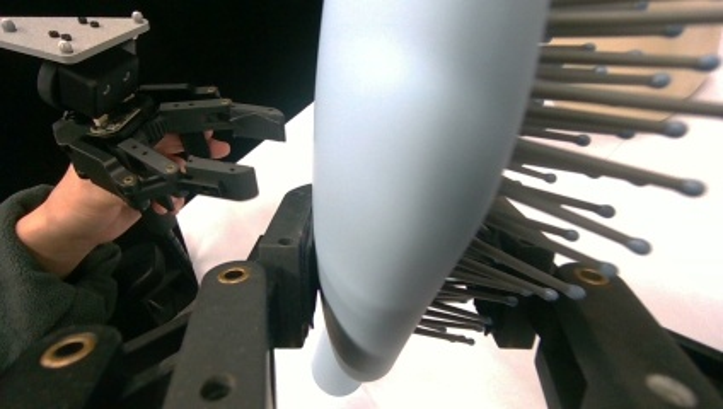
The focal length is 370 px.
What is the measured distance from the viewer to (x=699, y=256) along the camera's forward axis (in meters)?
0.190

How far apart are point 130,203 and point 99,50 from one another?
89 mm

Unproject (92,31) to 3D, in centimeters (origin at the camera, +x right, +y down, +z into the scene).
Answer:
(-15.6, -10.1, 21.4)

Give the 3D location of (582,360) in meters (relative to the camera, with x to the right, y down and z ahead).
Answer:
(0.034, 0.024, 0.057)

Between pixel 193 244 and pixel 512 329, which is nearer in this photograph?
pixel 512 329

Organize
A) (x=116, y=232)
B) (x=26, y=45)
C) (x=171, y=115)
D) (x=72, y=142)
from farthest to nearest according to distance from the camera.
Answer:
(x=116, y=232) > (x=171, y=115) > (x=72, y=142) > (x=26, y=45)

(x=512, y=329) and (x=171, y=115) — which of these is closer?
(x=512, y=329)

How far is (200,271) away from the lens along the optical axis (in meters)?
0.386

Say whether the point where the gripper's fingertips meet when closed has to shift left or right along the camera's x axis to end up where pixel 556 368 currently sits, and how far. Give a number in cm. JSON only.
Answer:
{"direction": "right", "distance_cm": 2.6}

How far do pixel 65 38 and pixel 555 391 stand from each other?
27.2 cm

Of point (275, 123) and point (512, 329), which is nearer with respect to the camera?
point (512, 329)

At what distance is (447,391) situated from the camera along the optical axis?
0.202 m

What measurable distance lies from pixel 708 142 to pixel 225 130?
1.072ft

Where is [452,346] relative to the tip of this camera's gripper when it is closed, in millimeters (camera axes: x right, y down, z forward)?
(45, 77, 104)

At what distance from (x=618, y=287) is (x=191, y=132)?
0.890 feet

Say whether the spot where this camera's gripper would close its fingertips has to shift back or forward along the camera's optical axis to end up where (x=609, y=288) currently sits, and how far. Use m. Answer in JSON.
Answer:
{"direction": "back", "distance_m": 0.044}

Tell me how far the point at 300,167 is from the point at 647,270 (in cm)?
33.8

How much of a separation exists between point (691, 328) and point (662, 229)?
0.058 metres

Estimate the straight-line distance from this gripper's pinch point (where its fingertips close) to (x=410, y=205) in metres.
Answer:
0.060

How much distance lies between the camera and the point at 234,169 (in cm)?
21.2

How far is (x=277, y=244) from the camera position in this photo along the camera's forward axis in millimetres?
77

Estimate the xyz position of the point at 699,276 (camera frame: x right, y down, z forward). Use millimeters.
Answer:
(169, 36, 184)

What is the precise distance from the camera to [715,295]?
176mm

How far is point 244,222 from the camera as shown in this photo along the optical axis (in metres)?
0.410

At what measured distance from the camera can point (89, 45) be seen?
20.6 cm

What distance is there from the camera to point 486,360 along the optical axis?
8.00 inches

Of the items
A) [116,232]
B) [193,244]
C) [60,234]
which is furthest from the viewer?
[193,244]
